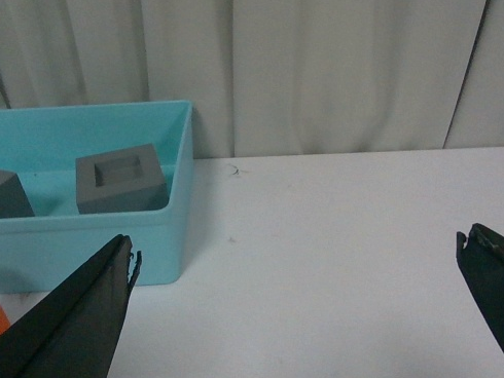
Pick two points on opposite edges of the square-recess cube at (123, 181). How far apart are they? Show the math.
Real size: about 8.7 cm
Opposite edges: (77, 189), (162, 175)
Size in the image = sqrt((162 - 77)^2 + (189 - 175)^2) = 86 px
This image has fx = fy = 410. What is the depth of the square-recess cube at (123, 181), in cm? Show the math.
Distance = focal length * real size / size in the image = 410 * 8.7 / 86 = 41.5 cm
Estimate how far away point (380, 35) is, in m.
0.528
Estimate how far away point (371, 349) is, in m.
0.353
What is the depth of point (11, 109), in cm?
54.6
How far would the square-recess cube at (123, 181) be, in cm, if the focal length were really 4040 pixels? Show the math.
Distance = focal length * real size / size in the image = 4040 * 8.7 / 86 = 408.7 cm
